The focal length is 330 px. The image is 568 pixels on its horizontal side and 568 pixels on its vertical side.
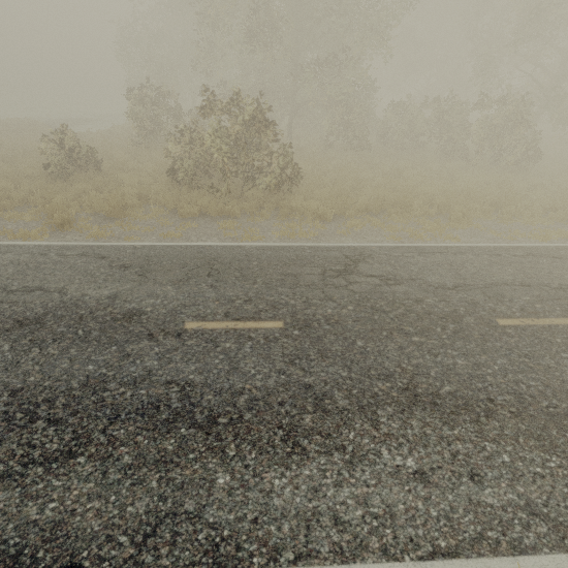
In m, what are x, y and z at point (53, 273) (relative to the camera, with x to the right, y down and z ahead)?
(-5.16, -0.23, 7.51)

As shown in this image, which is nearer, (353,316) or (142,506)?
(142,506)

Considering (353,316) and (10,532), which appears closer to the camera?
(10,532)

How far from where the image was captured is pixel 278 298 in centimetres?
674

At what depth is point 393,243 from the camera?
9417mm

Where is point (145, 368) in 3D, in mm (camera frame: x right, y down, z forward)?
(-2149, 1311, 5120)

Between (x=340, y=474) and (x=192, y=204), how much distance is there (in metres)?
9.79

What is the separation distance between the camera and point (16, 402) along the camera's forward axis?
458 cm

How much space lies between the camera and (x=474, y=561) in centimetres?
316

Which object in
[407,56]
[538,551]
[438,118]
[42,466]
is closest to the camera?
[538,551]

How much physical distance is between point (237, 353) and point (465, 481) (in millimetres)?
3532

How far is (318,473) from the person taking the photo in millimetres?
3831

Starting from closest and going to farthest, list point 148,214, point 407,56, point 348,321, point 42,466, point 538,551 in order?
point 538,551
point 42,466
point 348,321
point 148,214
point 407,56

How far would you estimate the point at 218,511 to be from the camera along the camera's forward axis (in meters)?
3.50

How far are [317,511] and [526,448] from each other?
283cm

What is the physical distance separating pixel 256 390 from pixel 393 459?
202 centimetres

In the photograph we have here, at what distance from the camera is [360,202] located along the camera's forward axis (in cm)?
1159

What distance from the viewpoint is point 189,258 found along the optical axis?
8246 millimetres

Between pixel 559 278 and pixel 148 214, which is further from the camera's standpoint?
pixel 148 214

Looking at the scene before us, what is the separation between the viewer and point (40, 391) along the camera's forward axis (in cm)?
473

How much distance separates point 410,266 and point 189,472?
21.3ft

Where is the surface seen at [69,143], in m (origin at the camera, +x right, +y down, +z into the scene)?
(-8.46, -5.55, 13.44)

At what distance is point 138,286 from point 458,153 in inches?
706
